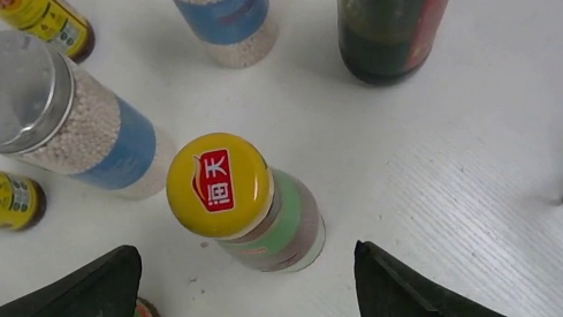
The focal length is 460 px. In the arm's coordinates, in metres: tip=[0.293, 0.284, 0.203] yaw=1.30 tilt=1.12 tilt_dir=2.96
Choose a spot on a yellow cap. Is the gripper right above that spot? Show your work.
Yellow cap: pixel (220, 180)
Going straight down, the gripper lands at: (271, 266)
Error right in the picture ≈ -0.005 m
Error up in the picture ≈ 0.021 m
Picture right, in the arm's axes = (cos(yaw), sin(yaw)) = (cos(1.30), sin(1.30)) = (0.267, 0.964)
Picture up, in the arm's axes = (-sin(yaw), cos(yaw)) = (-0.964, 0.267)
Move = error right × picture right + error up × picture up = -0.005 × (0.267, 0.964) + 0.021 × (-0.964, 0.267) = (-0.022, 0.001) m
New position = tip + move = (0.293, 0.284) + (-0.022, 0.001) = (0.271, 0.285) m
Distance to move = √((-0.022)² + 0.001²) = 0.022 m
Lined up (within 0.02 m)? 0.022 ≥ 0.02, so no
